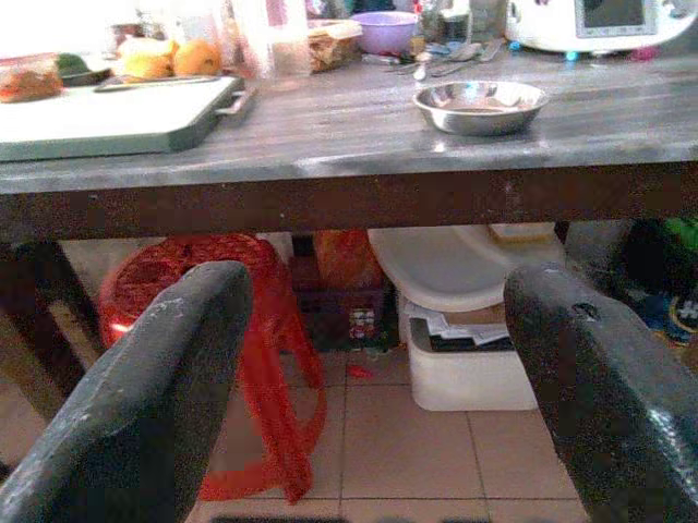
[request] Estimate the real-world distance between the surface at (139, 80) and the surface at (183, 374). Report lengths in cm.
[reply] Around 75.9 centimetres.
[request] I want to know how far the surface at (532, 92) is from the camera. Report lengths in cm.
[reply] Somewhere near 46.2 centimetres.
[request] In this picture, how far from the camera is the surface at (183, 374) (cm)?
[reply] Its depth is about 6.5 centimetres.
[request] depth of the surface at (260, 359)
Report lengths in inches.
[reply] About 26.4 inches.
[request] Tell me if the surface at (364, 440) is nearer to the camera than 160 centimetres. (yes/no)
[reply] Yes
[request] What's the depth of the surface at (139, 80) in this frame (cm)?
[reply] I'd estimate 69.1 centimetres.
